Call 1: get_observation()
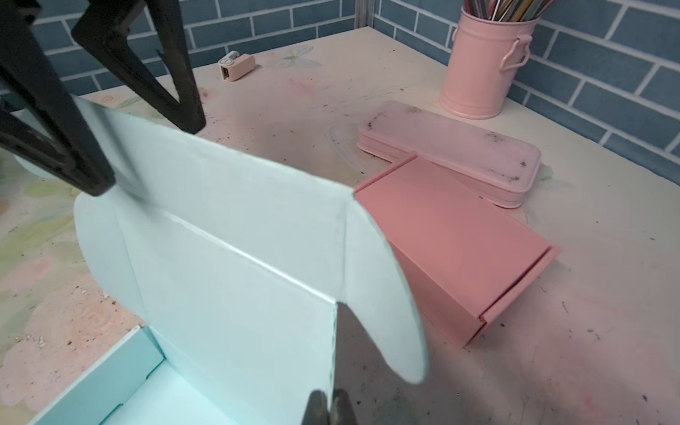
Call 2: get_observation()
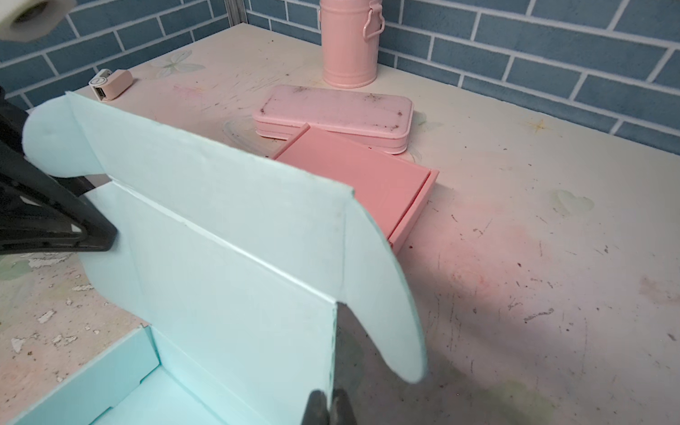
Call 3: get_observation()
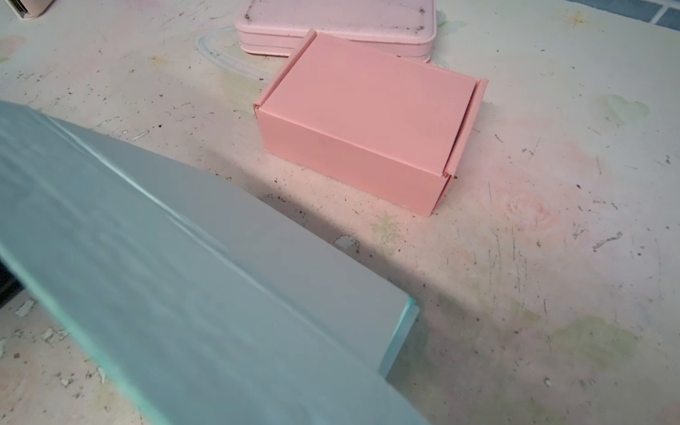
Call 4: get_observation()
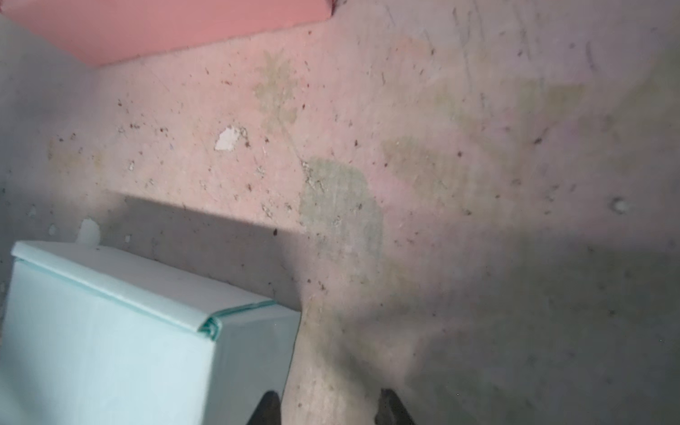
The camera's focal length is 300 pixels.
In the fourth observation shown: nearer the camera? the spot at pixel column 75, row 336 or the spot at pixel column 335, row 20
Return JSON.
{"answer": "spot at pixel column 75, row 336"}
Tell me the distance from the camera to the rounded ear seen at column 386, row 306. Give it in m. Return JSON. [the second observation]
{"answer_m": 0.087}
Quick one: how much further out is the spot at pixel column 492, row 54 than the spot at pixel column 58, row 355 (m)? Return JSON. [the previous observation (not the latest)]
{"answer_m": 0.163}
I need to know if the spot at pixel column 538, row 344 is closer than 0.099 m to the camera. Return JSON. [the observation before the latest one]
{"answer": false}
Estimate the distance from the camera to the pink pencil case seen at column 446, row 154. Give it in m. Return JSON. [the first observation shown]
{"answer_m": 0.355}
